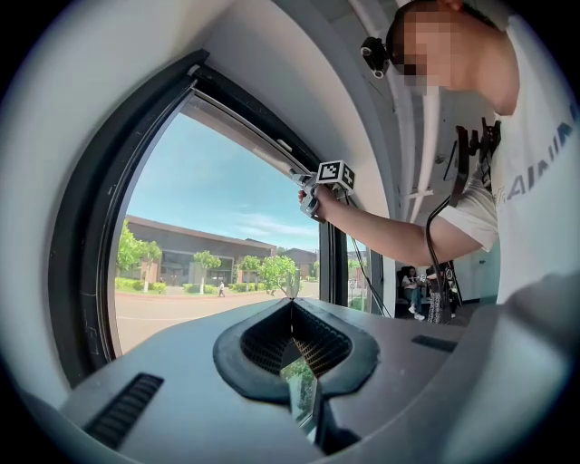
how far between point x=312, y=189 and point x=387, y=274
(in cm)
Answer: 311.3
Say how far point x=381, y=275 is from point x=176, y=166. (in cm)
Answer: 331.9
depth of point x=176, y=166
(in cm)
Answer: 27.8
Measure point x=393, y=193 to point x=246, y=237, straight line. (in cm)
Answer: 180.8
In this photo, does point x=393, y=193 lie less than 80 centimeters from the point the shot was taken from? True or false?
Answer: false
